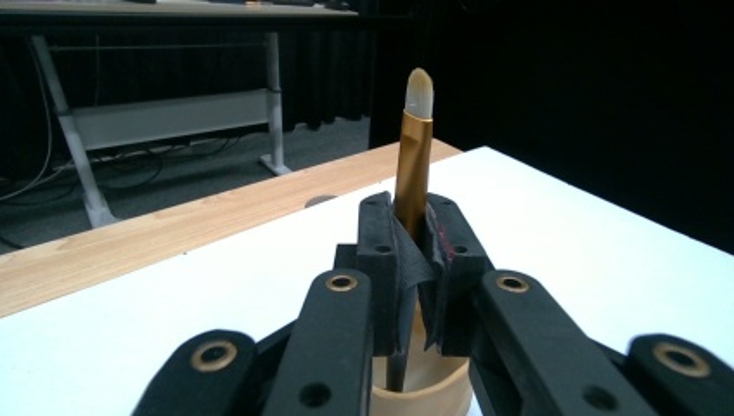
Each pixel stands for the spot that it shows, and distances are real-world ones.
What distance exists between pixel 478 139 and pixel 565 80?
0.349 meters

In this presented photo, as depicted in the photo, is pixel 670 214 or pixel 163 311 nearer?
pixel 163 311

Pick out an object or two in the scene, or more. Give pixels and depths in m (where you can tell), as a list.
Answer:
- cup [423, 396]: 0.109 m
- upright gold-handled brush [412, 163]

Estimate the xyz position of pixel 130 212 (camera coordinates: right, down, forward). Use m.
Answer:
(-0.927, 0.014, 1.461)

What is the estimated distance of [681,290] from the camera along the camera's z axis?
0.981 feet

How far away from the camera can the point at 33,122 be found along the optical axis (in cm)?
132.8

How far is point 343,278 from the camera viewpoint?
0.072 metres

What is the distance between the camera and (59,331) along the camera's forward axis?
220mm

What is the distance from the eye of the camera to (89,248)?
0.305m

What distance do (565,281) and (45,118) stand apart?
68.05 inches

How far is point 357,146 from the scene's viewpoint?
85.33 inches

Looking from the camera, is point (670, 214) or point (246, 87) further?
point (246, 87)

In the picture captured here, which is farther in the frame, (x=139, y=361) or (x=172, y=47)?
(x=172, y=47)

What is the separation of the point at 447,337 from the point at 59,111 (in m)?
1.535

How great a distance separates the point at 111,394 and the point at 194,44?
1.512 m

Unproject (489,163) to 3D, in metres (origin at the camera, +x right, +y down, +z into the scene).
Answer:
(0.150, -0.056, 0.465)

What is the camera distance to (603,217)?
0.383 metres

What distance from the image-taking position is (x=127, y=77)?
1.332 meters
